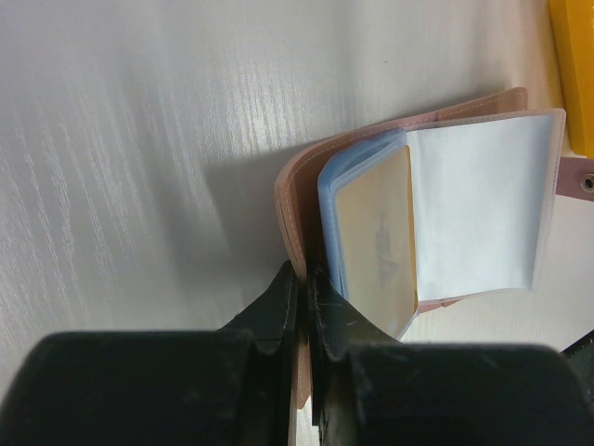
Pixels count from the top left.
Query: Give the 3D distance separating pixel 528,300 and pixel 205,115. Report lengths in cm. Reply in plain English.
Result: 26.0 cm or so.
Query: Give the 3D distance separating pixel 544,282 and pixel 194,123. Report lengths in cm. Reply in plain English.
Result: 27.1 cm or so.
Query: Give the 3D distance separating pixel 292,125 and pixel 513,163. Report lengths in cm. Reply in plain English.
Result: 9.4 cm or so.
Query: I need to know which is nearer the camera, pixel 154,257 or pixel 544,282. Reply in plain English.
Result: Pixel 154,257 is nearer the lens.
Query: Depth of pixel 205,115 from the viewer in cm? Reply in plain English.
Result: Its depth is about 11.7 cm.
Query: farther from camera: pixel 528,300 than pixel 292,125?
Result: yes
